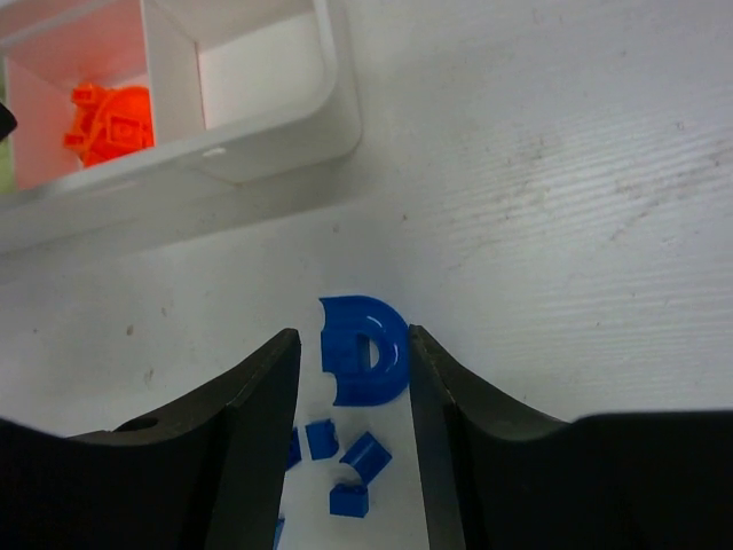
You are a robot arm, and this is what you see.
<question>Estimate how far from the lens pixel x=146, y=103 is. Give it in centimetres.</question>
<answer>22.0cm.</answer>
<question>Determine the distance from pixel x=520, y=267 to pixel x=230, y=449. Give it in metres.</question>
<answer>0.146m.</answer>
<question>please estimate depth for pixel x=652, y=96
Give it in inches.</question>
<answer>6.9in.</answer>
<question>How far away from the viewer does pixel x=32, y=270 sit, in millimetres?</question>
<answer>268mm.</answer>
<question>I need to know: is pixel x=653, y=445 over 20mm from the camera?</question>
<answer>Yes.</answer>
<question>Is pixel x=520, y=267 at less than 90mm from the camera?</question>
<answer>No.</answer>
